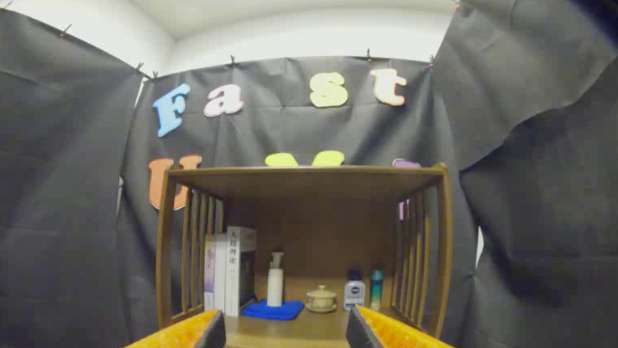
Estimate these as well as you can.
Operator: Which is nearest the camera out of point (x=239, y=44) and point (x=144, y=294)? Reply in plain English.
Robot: Point (x=144, y=294), I think.
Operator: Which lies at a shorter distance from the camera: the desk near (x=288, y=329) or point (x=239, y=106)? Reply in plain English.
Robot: Looks like the desk near (x=288, y=329).
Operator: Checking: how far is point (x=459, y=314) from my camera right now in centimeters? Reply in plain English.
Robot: Somewhere near 86.2 cm.
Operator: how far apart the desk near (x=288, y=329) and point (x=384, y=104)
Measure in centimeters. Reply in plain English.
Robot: They're about 130.3 cm apart.
